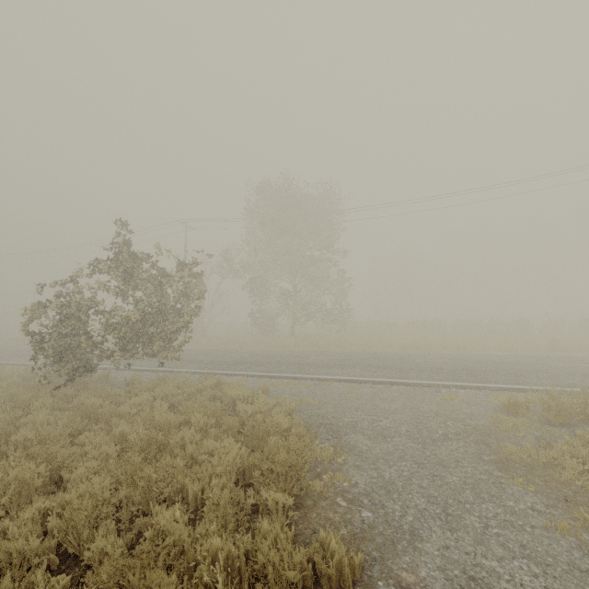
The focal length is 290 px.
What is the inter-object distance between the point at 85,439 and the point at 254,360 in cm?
886

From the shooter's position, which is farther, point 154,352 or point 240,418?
point 154,352

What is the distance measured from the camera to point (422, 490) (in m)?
4.63

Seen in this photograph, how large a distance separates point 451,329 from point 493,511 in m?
25.9

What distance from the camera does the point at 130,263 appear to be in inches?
417

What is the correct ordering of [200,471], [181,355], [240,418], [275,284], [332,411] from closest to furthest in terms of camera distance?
[200,471] < [240,418] < [332,411] < [181,355] < [275,284]

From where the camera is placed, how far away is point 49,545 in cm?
348

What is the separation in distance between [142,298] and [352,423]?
30.5ft

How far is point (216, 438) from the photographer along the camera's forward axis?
6270mm

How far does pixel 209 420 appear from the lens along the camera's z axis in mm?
7016

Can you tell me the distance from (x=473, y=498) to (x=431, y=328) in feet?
80.1

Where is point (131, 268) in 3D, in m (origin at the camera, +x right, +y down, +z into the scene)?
(-6.05, -0.97, 10.91)

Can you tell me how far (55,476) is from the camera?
5012 mm

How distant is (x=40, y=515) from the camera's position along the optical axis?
12.9 ft

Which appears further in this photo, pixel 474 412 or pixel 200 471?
pixel 474 412

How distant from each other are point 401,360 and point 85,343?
12.6 metres

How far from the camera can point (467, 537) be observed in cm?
367

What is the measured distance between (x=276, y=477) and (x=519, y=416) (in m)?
6.23

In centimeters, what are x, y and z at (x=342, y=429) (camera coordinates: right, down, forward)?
(114, 319, 697)

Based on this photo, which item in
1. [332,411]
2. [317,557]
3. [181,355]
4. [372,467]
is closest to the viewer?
[317,557]

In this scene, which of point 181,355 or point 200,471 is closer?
point 200,471

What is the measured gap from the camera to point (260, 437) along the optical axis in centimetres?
616
